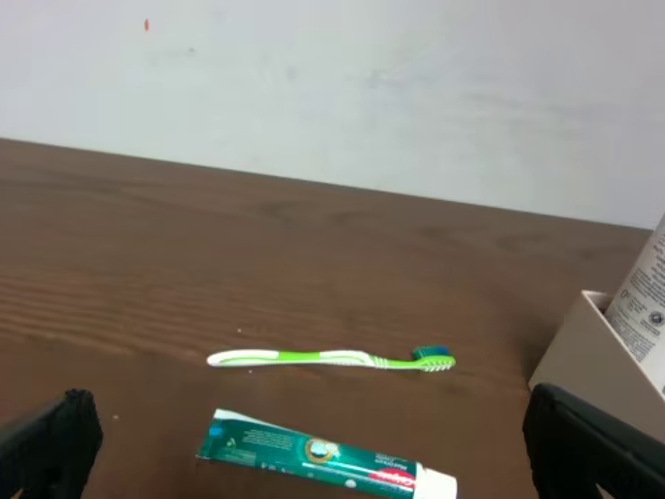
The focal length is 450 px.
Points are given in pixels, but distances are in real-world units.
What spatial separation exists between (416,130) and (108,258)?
0.39 metres

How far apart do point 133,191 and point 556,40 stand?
0.52m

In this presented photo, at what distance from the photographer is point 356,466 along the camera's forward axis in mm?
250

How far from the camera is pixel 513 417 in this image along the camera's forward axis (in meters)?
0.33

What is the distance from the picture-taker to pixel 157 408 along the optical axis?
0.28 metres

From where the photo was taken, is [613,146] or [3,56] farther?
[613,146]

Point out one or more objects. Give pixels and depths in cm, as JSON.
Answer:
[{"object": "box wall", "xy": [589, 363], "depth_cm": 29.0}, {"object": "toothpaste tube", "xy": [320, 459], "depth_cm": 25.1}]

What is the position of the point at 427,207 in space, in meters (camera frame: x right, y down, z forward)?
(0.124, -0.056, 0.608)

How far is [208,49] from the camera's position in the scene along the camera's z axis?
0.52 meters

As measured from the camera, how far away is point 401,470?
0.25 metres

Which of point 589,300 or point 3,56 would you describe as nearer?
point 589,300

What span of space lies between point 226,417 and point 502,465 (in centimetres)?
17.6

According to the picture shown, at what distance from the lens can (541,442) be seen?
0.09 m

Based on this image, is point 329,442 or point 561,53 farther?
point 561,53

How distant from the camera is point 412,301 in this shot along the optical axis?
0.42 metres

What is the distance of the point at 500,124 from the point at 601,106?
12.0 cm

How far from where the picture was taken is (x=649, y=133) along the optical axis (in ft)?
1.94

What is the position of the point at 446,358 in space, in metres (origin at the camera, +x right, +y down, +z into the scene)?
(0.089, 0.085, 0.359)
